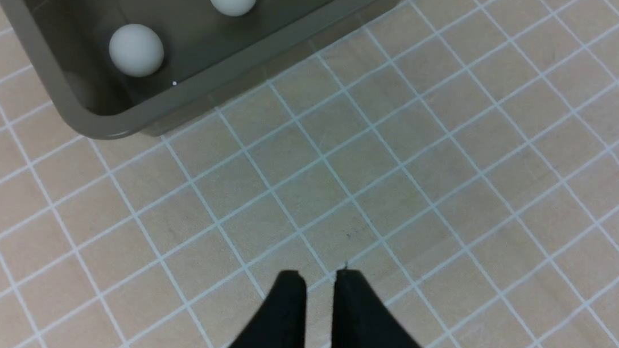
(1) Depth difference? point (x=458, y=24) vs. point (x=178, y=237). (in mm) Digits only.
Solution: 65
(2) Which is closer to where the photo was taken from, point (x=542, y=54) or point (x=7, y=326)?
Solution: point (x=7, y=326)
(3) How much is the distance from point (x=7, y=326) to point (x=60, y=17)? (in mm) Digits only.
Solution: 227
(4) From the camera, how far is point (x=148, y=85)? (in mm) Digits only.
Solution: 417
(5) In three-dimensional space, how far apart are point (x=148, y=85) and point (x=542, y=54)? (in mm) Digits only.
Solution: 330
